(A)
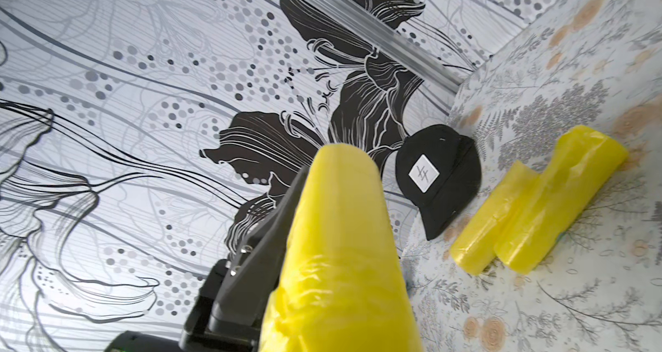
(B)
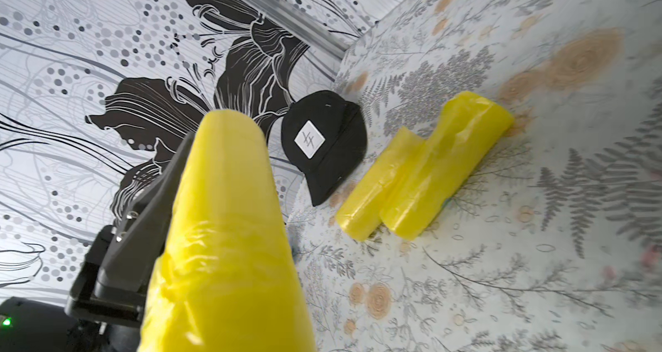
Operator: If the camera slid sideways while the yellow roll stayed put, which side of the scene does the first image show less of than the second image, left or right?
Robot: right
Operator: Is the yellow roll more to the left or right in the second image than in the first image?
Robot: left
